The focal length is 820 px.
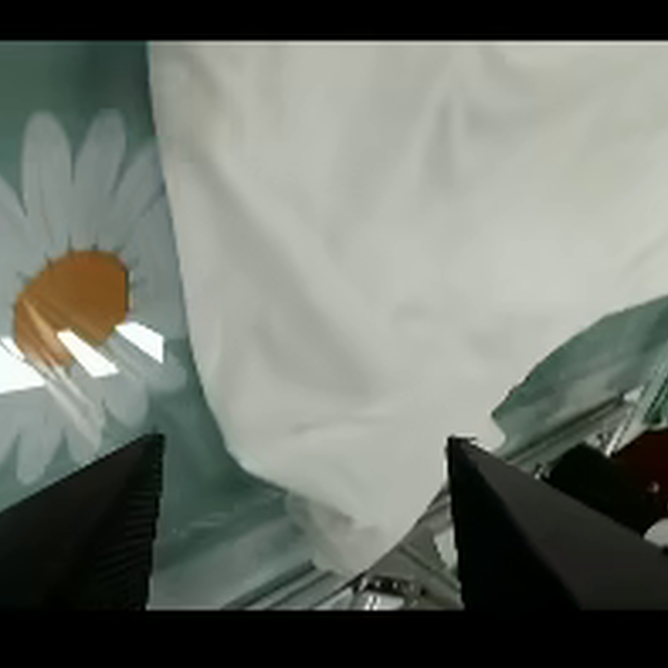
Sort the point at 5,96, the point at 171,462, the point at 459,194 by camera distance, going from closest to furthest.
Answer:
1. the point at 5,96
2. the point at 171,462
3. the point at 459,194

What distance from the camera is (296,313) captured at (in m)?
0.31

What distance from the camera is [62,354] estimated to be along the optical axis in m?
0.23

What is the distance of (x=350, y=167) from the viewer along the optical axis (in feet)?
0.99

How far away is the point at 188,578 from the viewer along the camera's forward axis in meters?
0.35

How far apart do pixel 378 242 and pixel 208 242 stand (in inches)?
3.79

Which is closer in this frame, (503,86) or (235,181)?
(235,181)

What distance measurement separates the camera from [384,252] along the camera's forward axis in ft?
1.14

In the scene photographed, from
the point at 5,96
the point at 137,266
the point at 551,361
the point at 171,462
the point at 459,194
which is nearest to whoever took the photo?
the point at 5,96

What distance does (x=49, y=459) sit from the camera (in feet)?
0.82

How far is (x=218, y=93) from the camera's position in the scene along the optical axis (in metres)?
0.24

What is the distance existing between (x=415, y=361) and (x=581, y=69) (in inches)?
6.53

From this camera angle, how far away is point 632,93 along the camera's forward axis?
46.7 cm

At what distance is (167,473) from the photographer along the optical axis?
300mm

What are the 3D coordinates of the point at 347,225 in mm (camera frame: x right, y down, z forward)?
(5, -42, 317)

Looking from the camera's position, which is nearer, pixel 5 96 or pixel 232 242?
pixel 5 96

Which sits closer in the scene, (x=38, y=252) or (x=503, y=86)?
(x=38, y=252)

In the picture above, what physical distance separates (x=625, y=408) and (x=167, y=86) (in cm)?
72.0

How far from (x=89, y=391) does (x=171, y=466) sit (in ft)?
0.20

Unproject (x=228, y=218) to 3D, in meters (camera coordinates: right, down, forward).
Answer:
(-0.034, -0.038, 0.266)

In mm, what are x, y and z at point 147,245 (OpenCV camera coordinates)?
(-56, -26, 243)

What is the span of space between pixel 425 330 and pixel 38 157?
0.23 meters

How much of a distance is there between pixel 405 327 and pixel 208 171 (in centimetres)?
15.8
